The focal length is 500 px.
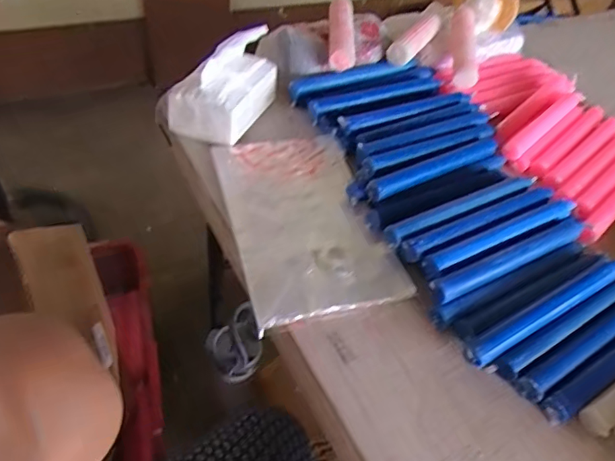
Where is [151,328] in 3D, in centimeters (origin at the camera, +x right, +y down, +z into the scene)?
(-35.3, 22.2, 111.7)

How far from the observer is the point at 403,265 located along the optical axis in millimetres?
511

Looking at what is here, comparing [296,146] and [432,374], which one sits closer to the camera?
[432,374]

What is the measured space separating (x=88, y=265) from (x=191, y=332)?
0.38 m

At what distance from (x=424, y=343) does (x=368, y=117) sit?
30.3 centimetres

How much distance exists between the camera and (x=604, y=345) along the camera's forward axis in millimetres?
461

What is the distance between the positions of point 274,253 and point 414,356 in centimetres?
16.3

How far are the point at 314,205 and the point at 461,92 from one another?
1.006 feet

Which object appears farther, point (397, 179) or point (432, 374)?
point (397, 179)

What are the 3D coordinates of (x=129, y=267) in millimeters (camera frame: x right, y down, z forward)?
(-380, 78, 1053)

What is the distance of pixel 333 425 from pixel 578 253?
1.066ft

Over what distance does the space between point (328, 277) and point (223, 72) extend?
277 mm

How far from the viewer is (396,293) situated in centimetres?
48.2

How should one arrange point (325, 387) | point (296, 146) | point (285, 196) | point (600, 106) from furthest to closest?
1. point (600, 106)
2. point (296, 146)
3. point (285, 196)
4. point (325, 387)

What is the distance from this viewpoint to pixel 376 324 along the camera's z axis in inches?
18.15

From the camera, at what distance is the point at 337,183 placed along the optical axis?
22.81 inches

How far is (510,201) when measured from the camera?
550mm

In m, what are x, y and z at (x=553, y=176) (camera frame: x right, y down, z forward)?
(0.302, -0.067, 0.630)

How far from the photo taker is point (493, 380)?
441 millimetres

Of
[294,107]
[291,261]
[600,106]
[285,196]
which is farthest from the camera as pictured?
[600,106]

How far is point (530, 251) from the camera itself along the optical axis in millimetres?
511

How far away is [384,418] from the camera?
1.346 ft

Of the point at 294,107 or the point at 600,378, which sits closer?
the point at 600,378
